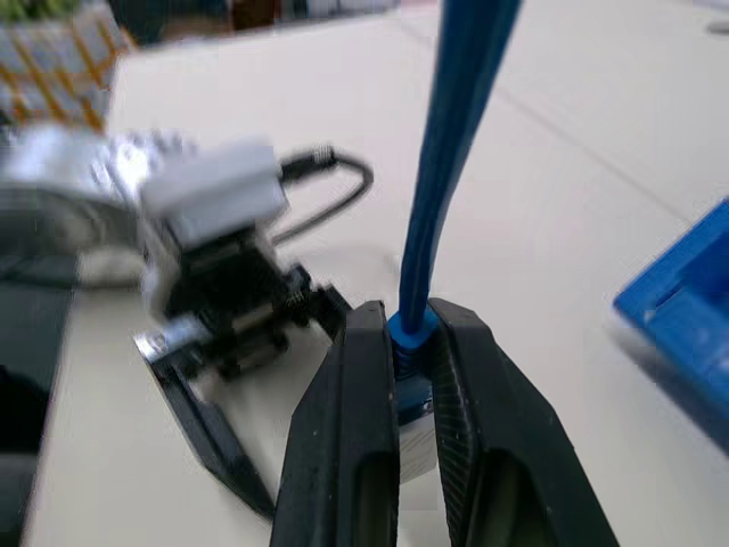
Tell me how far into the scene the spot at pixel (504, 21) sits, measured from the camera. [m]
0.045 m.
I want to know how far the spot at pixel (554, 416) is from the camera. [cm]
6.6 cm.
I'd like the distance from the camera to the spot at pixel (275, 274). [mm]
201 mm.
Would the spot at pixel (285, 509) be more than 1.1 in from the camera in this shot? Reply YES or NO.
YES.
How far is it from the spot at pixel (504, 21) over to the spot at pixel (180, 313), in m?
0.180 m.
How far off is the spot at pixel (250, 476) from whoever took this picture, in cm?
17.7 cm.
